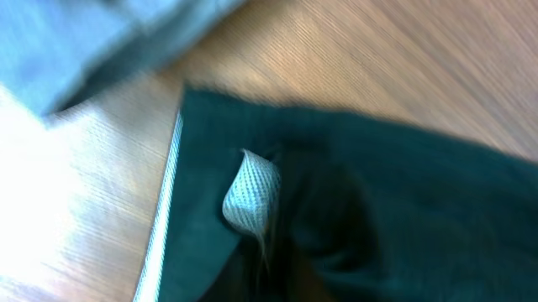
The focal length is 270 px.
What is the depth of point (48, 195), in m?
0.16
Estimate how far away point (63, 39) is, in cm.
9.2
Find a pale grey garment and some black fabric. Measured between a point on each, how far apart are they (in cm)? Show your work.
Pale grey garment: at (250, 196), depth ~ 18.6 cm
Black fabric: at (408, 209), depth ~ 22.8 cm
Offset across the image ~ 13.0 cm
Depth offset = 22.8 - 18.6 = 4.2 cm
Total distance = sqrt(offset across the image**2 + depth offset**2) = sqrt(13.0**2 + 4.2**2) = 13.7 cm
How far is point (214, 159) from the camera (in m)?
0.18
